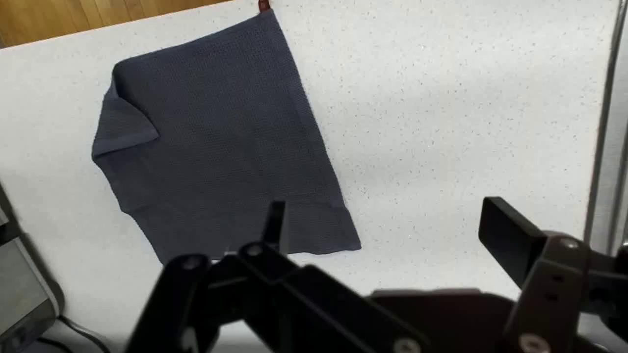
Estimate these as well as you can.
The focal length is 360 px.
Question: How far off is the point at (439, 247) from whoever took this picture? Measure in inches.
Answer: 20.6 inches

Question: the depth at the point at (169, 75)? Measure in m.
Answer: 0.474 metres

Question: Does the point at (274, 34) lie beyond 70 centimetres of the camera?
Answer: no

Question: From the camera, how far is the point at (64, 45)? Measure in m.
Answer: 0.481 metres

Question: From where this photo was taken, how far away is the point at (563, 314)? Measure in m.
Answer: 0.076 metres

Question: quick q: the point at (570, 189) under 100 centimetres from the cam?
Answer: yes

